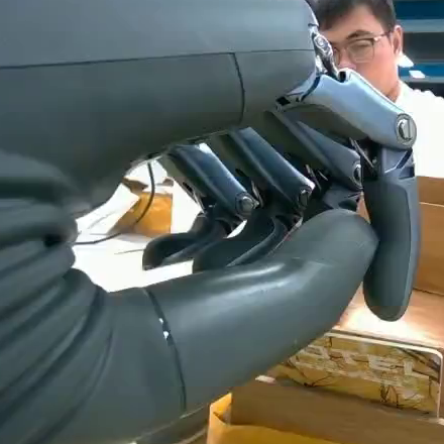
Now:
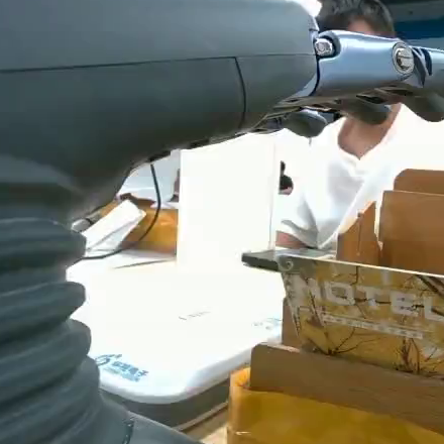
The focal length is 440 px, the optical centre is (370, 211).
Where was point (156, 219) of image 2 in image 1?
[150, 204]
